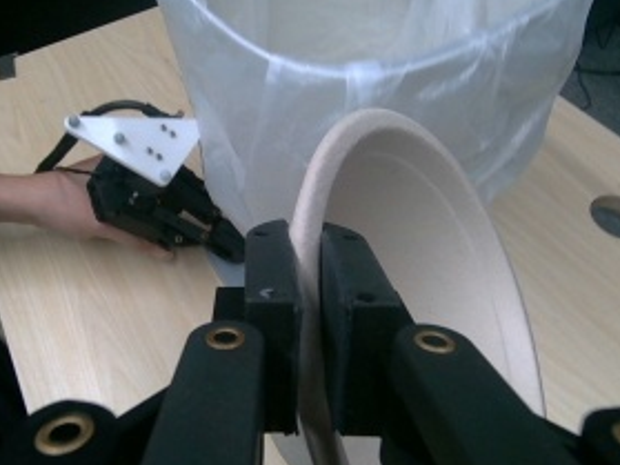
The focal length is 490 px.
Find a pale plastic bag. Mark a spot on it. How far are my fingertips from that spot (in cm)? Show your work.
Where the fingertips would meet: at (290, 252), depth ≈ 11.2 cm
Pale plastic bag: at (343, 14), depth ≈ 38.5 cm
Ahead = object depth - fingertip depth = 38.5 - 11.2 = 27.3 cm
Right of the fingertips ≈ 6.4 cm
Down from the fingertips ≈ -17.4 cm
Straight-line distance = √(ahead² + right² + down²) = √(27.3² + 6.4² + (-17.4)²) = 33.0 cm
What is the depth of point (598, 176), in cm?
45.8
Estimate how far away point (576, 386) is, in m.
0.351
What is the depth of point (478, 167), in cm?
25.5
